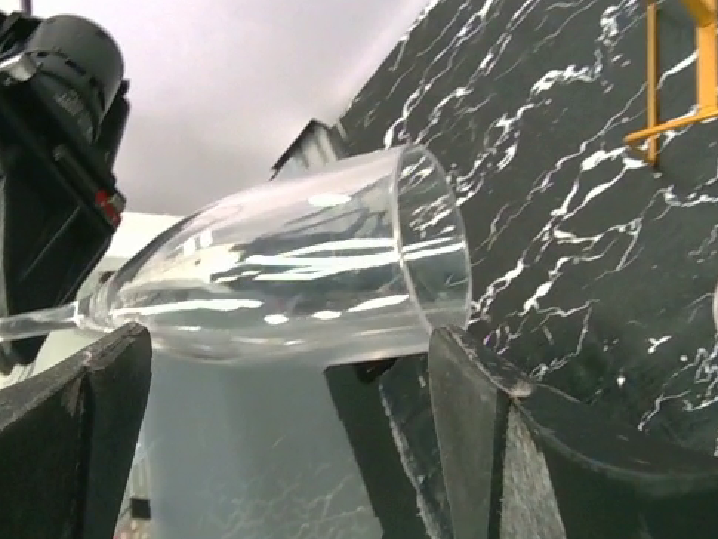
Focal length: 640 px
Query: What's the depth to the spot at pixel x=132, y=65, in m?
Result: About 0.749 m.
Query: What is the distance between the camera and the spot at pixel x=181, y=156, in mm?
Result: About 851 mm.
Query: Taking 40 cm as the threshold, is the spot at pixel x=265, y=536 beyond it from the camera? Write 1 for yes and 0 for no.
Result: 1
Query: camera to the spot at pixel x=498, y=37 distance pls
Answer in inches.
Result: About 25.8 in.
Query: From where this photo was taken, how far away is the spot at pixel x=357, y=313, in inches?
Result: About 6.3 in.
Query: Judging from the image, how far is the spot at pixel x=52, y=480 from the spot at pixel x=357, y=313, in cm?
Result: About 8.6 cm.
